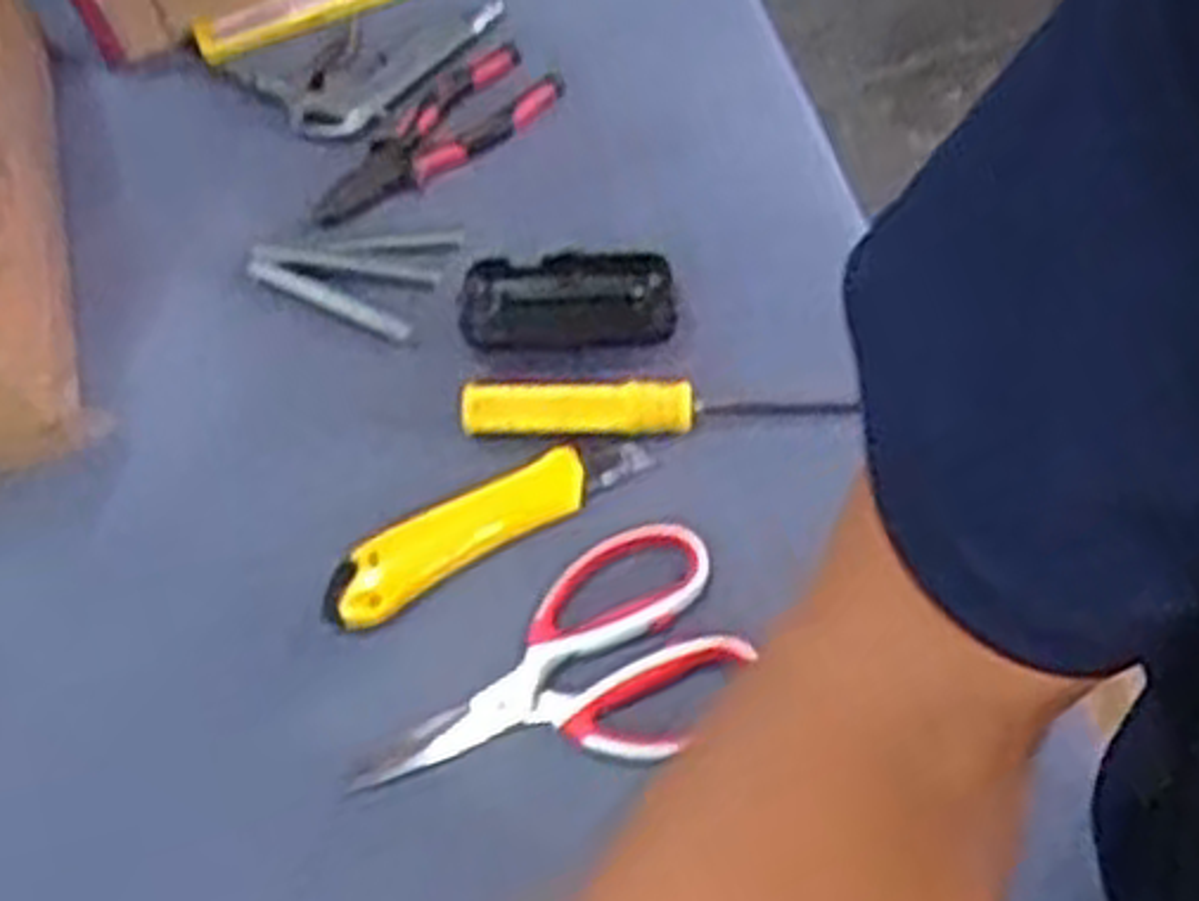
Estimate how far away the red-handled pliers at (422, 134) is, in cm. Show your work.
Edges: (311, 219), (555, 73)
Actual size parallel to the image plane ≈ 15.9 cm
Size in pixels = √((555 − 311)² + (219 − 73)²) = 284 px
Focal length ≈ 1540 px
Depth = focal length × actual size ÷ size in pixels = 1540 × 15.9 ÷ 284 = 86.2 cm
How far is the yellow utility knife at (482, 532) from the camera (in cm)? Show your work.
Edges: (324, 619), (633, 443)
Actual size parallel to the image plane ≈ 17.1 cm
Size in pixels = √((633 − 324)² + (619 − 443)²) = 356 px
Depth = focal length × actual size ÷ size in pixels = 1540 × 17.1 ÷ 356 = 74.0 cm
